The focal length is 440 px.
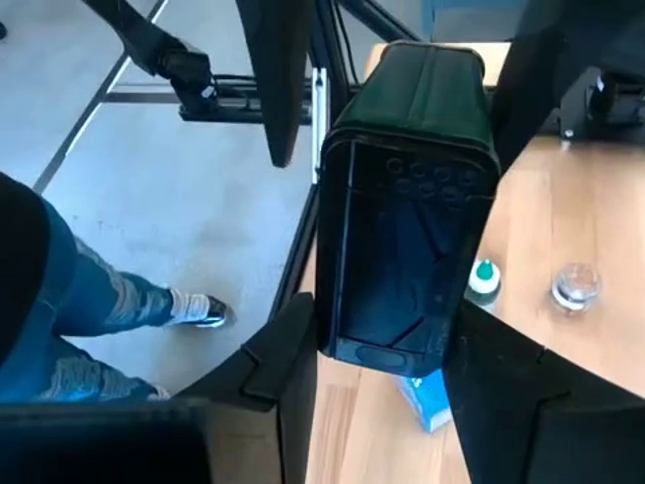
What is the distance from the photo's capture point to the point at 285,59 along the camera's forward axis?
0.394 feet

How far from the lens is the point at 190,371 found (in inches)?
56.13

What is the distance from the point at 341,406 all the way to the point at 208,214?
1.380 meters

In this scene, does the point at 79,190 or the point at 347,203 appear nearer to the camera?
the point at 347,203

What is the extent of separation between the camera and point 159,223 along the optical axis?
5.788ft

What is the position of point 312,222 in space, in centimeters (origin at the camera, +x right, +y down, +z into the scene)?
(-1.3, -2.6, 58.5)

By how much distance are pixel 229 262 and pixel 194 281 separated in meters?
0.141

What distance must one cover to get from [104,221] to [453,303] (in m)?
1.991

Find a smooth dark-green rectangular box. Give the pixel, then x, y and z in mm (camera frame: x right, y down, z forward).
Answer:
(409, 217), at (15, -4, 76)

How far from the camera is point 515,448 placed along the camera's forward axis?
2.58 inches

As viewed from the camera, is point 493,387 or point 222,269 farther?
point 222,269

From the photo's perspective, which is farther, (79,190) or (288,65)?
(79,190)

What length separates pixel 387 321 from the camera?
0.294 feet

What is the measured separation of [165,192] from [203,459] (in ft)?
6.316

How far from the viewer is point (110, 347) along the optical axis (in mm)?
1533

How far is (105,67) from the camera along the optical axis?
2.413 meters

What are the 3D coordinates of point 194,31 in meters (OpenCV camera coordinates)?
(-0.696, -1.144, 2.383)

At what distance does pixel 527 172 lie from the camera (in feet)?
1.797
